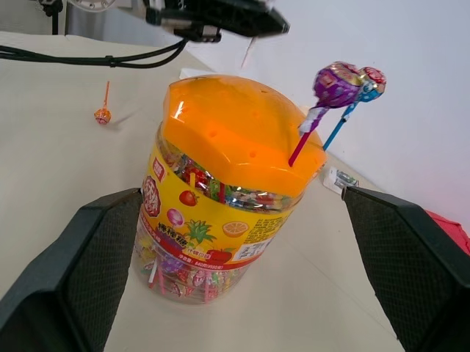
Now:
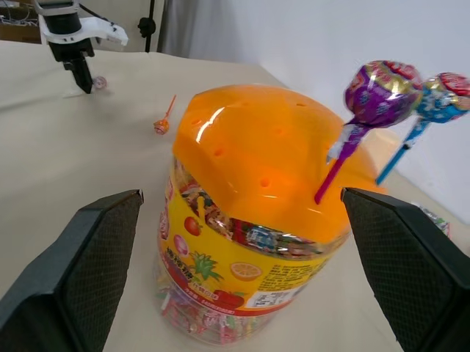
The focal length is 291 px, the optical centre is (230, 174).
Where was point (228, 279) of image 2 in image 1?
[221, 238]
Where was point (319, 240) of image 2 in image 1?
[291, 195]
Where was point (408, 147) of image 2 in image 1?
[345, 120]
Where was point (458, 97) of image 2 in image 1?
[377, 84]
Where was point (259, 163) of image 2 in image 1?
[247, 140]
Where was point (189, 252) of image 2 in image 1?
[184, 222]
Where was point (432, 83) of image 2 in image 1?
[359, 75]
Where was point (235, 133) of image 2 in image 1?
[222, 117]
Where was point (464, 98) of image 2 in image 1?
[380, 85]
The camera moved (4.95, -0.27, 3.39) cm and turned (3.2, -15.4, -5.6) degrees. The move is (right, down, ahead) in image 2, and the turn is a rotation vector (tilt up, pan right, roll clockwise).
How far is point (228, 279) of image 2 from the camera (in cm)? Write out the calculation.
Match in image 1: (221, 238)
Lens distortion: small
Corrected for the turn = (221, 238) rotated by (-3.2, 15.4, 5.6) degrees = (293, 260)
Shift in x = 293 − 228 = 65 px
Pixels from centre = 293 − 230 = 63 px
Depth = (focal length × move right − pixels from centre × move ahead) / shift = (291 × 4.95 − 63 × 3.39) / 65 = (1440.45 − 213.57) / 65 = 1226.88 / 65 = 18.9 cm
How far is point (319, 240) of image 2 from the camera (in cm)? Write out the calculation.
Match in image 1: (291, 195)
Lens distortion: small
Corrected for the turn = (291, 195) rotated by (-3.2, 15.4, 5.6) degrees = (377, 225)
Shift in x = 377 − 319 = 58 px
Pixels from centre = 377 − 230 = 147 px
Depth = (focal length × move right − pixels from centre × move ahead) / shift = (291 × 4.95 − 147 × 3.39) / 58 = (1440.45 − 498.33) / 58 = 942.12 / 58 = 16.2 cm
